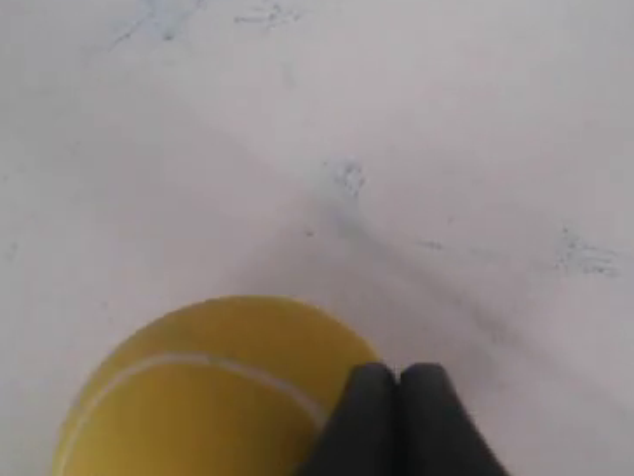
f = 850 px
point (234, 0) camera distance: 22.0 centimeters.
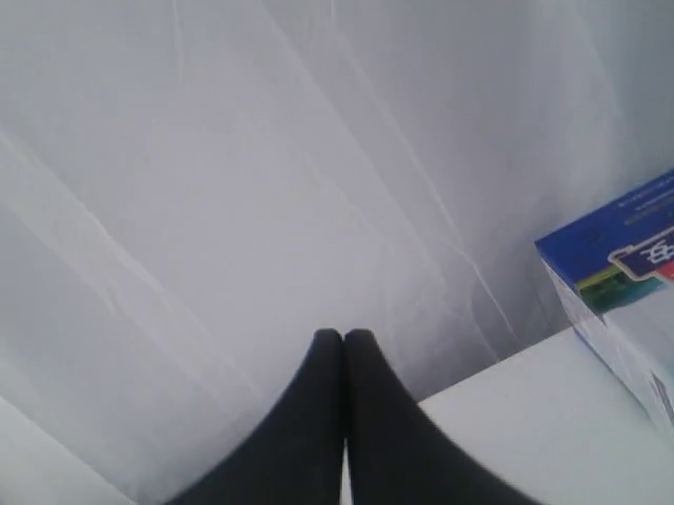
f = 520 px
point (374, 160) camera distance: 56.0 centimeters.
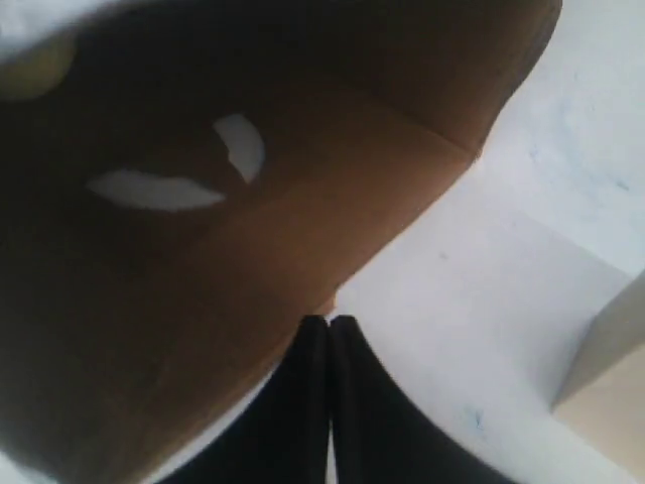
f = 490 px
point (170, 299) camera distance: 17.3 centimeters.
